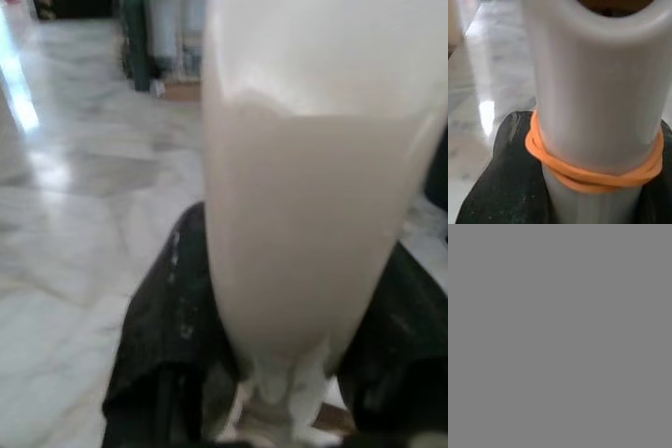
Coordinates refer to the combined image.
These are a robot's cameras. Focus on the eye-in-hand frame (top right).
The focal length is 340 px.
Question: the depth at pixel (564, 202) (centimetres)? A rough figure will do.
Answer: 7 centimetres

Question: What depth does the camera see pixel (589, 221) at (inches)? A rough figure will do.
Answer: 3 inches

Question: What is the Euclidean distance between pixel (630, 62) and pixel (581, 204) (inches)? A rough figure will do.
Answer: 1 inch

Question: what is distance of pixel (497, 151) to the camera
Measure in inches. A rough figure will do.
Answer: 3 inches

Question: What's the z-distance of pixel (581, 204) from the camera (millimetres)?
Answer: 64 millimetres

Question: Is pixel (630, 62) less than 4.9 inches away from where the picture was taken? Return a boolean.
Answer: True

